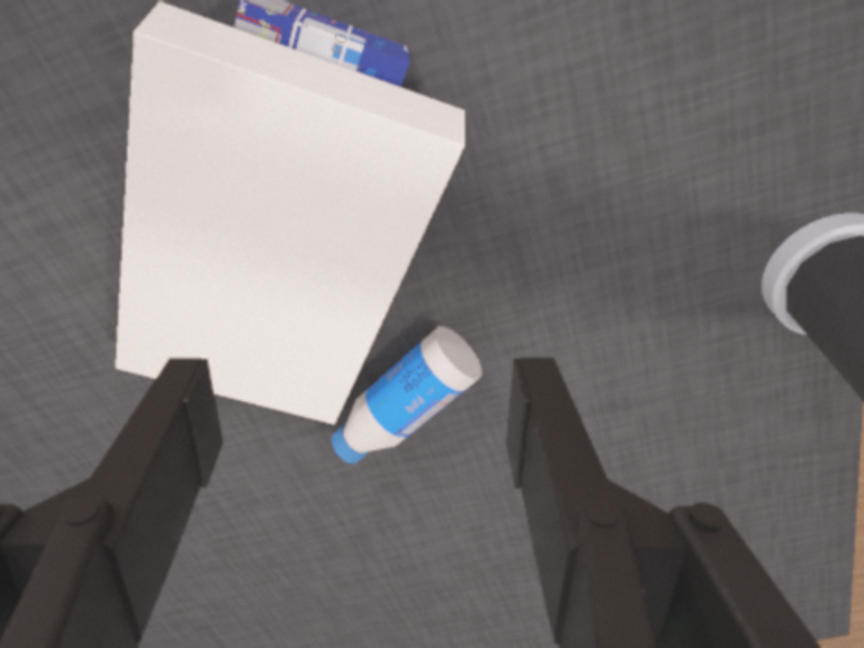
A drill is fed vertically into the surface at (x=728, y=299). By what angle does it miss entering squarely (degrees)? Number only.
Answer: 0
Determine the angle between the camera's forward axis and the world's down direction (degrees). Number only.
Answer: 34
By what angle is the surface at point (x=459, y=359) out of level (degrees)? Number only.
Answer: 89
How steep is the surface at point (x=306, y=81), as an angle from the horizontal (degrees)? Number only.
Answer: 77
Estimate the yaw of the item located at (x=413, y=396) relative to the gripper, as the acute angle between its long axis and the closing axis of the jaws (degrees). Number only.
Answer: 47
